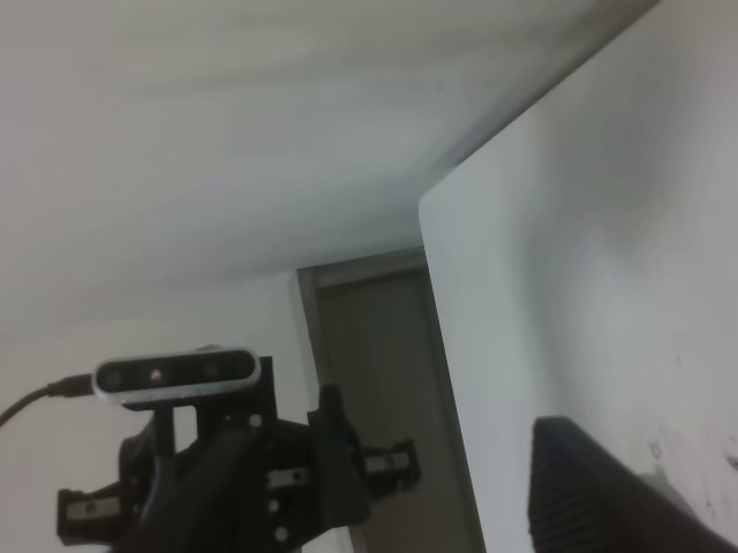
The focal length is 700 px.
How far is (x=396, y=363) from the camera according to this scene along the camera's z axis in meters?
1.040

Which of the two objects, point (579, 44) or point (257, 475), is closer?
point (257, 475)

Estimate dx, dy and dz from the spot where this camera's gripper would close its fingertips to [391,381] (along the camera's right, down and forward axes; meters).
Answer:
(0.026, 0.124, 0.914)

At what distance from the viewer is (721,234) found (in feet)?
0.934

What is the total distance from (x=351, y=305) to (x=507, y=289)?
518 mm

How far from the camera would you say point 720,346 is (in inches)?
11.83

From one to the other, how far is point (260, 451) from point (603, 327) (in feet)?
1.073

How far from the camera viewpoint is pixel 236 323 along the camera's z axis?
0.979 metres

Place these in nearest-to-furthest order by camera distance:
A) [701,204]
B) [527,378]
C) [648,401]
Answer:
[701,204] → [648,401] → [527,378]

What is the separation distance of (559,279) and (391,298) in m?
0.615

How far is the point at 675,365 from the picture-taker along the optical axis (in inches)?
13.31

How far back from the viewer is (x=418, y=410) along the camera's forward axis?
1035 millimetres

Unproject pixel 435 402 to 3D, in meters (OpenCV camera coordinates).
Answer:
(0.094, 0.185, 1.042)

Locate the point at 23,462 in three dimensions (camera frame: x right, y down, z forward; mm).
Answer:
(-427, 227, 870)

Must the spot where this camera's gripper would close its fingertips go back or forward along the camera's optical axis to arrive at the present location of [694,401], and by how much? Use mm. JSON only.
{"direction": "forward", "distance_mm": 208}

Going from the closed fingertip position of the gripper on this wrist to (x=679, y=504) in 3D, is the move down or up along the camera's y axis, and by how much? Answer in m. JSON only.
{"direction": "down", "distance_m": 0.084}

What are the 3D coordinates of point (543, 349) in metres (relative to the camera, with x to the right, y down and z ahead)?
(0.119, 0.050, 0.489)

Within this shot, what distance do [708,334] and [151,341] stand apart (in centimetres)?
77.9

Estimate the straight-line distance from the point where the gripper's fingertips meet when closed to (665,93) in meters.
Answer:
0.245

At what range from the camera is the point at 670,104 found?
0.300m

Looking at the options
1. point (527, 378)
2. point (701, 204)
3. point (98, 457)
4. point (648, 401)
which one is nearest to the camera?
point (701, 204)

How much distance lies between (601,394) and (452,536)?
67.8 cm

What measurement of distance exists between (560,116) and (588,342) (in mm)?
134

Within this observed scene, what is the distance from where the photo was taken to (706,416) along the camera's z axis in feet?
1.053

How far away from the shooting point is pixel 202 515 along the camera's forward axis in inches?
3.47

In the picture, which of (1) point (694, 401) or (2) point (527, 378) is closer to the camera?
(1) point (694, 401)

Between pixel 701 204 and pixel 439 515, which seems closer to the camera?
pixel 701 204
